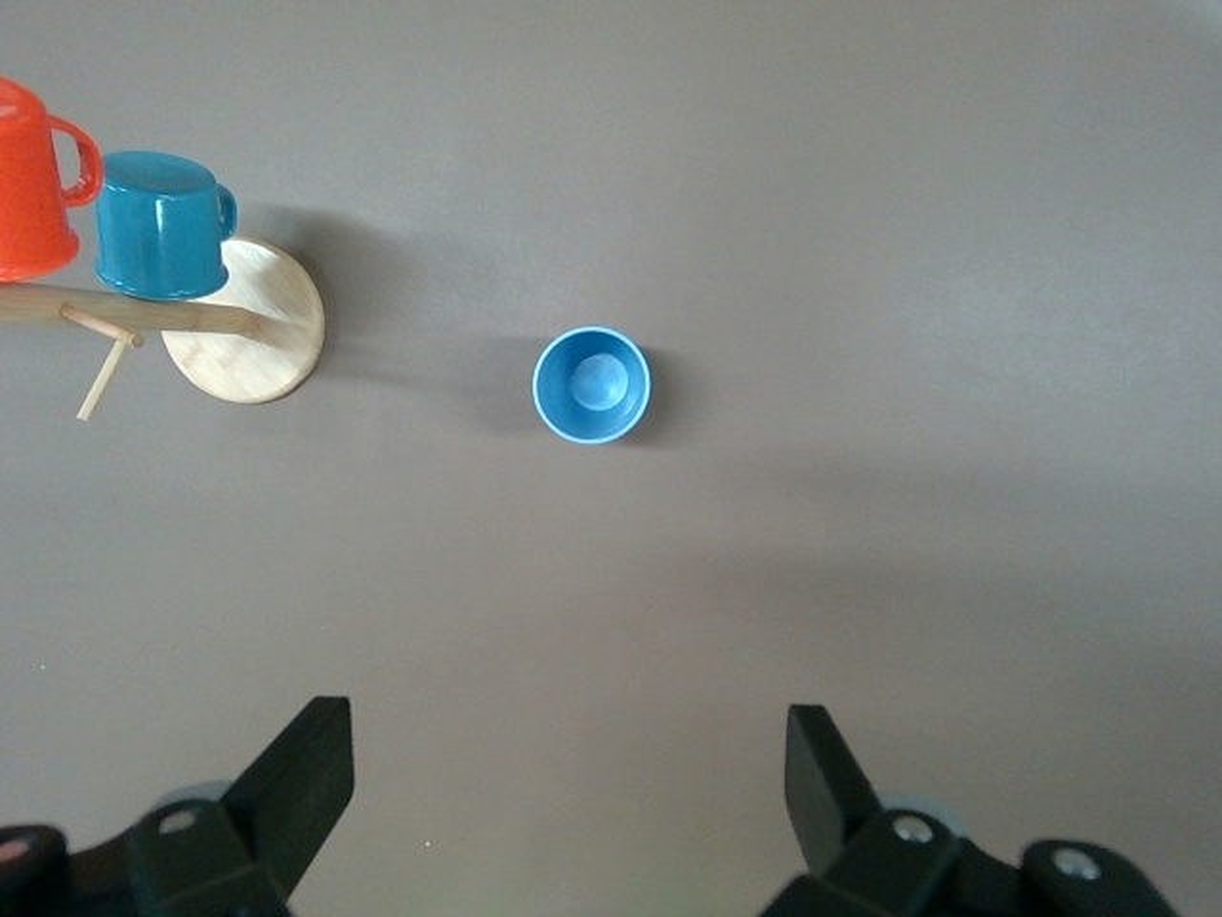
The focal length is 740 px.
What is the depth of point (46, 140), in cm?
32.6
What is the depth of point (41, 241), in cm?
33.5
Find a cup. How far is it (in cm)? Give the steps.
Pixel: (167, 214)
Edges: (166, 153), (166, 298)
Apparent span = 298 - 153 = 145 px
True span ≈ 8.9 cm
Depth = focal length * true span / apparent span = 740 * 8.9 / 145 = 45.4 cm
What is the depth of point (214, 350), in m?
0.592
